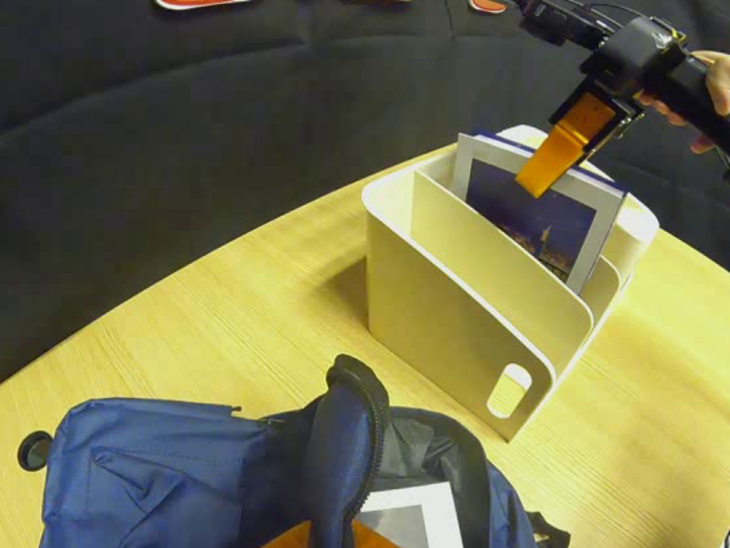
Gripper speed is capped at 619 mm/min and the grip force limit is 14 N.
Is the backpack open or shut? Open
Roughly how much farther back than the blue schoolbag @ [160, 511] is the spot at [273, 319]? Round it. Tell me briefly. 0.28 m behind.
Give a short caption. A gripper holds a picture-covered item in a white file holder, near a blue backpack on a wooden table.
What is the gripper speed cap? 619 mm/min
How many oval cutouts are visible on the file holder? One
